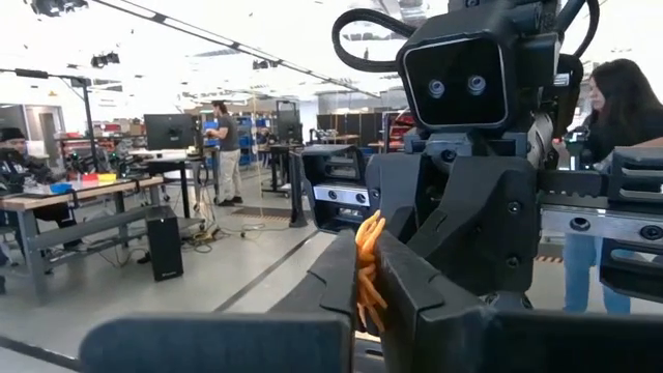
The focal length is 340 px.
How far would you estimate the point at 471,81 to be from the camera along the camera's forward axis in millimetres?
143

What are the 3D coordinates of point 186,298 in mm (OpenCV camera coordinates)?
(-1183, 885, 2694)

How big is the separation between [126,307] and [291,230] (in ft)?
6.772

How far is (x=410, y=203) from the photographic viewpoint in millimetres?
139

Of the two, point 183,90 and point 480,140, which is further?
point 183,90

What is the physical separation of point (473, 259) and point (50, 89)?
5943mm

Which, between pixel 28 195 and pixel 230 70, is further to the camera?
pixel 230 70

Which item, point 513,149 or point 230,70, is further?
point 230,70

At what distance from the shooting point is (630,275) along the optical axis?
0.428 ft

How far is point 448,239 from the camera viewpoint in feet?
0.383

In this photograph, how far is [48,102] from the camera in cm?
447.4

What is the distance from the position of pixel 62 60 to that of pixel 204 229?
3.169 metres

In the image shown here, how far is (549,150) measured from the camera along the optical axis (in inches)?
7.89

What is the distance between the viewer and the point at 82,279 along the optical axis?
3073 millimetres

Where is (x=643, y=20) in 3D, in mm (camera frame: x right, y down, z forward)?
(3629, -1977, 3898)

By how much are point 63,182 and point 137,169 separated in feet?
2.230

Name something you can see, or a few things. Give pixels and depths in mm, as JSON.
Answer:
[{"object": "orange trinket", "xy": [368, 271], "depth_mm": 92}]

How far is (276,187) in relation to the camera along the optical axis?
6.107m
